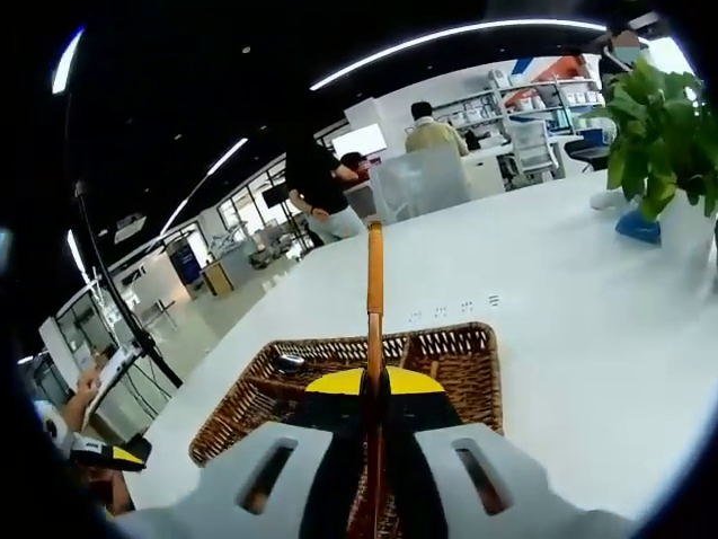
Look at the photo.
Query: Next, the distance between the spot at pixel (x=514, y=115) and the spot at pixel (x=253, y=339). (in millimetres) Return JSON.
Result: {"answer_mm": 4479}
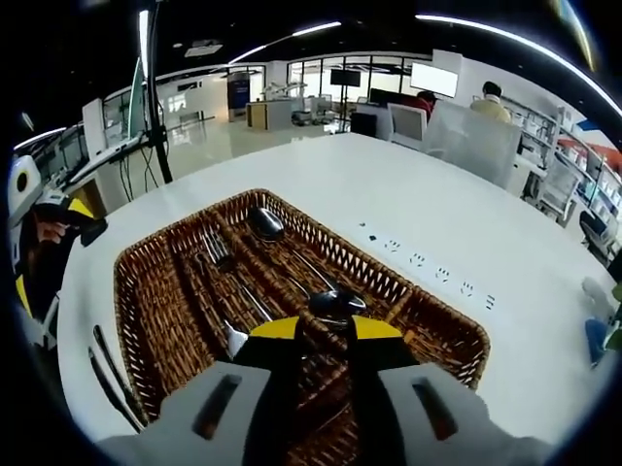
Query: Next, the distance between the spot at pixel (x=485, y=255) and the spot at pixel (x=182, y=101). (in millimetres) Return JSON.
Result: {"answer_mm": 6404}
